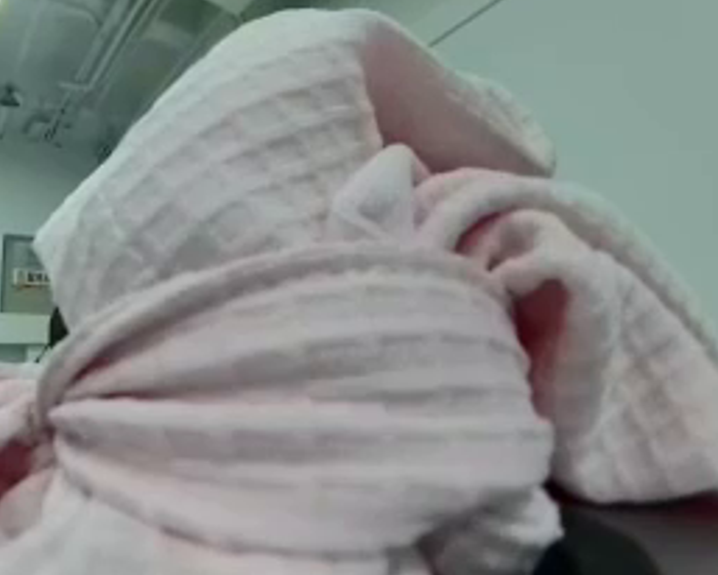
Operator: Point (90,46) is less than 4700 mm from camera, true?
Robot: Yes
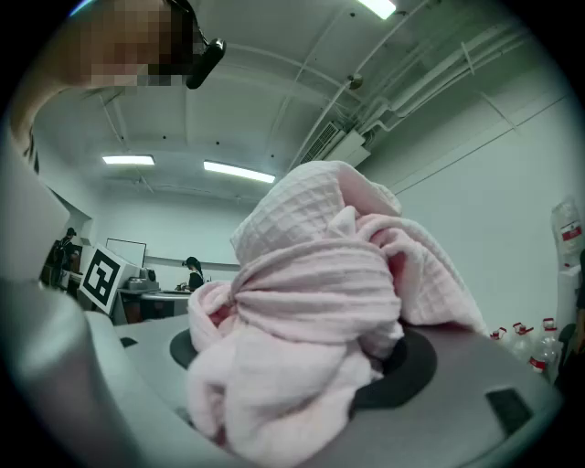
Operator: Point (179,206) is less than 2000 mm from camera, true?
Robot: No
